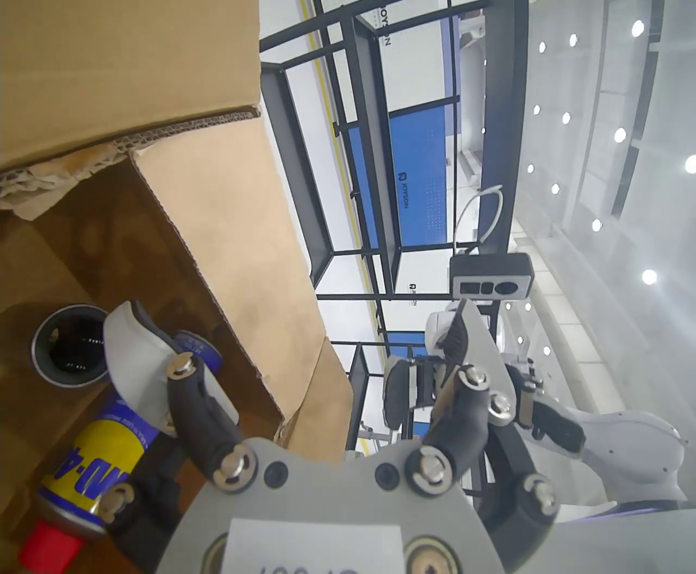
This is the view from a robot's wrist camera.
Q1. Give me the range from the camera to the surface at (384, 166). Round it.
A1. ~86 cm

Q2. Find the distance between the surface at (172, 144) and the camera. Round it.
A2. ~12 cm

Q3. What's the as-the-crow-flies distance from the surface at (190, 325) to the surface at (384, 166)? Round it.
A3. ~81 cm

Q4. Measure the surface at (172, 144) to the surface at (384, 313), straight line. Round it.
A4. ~388 cm

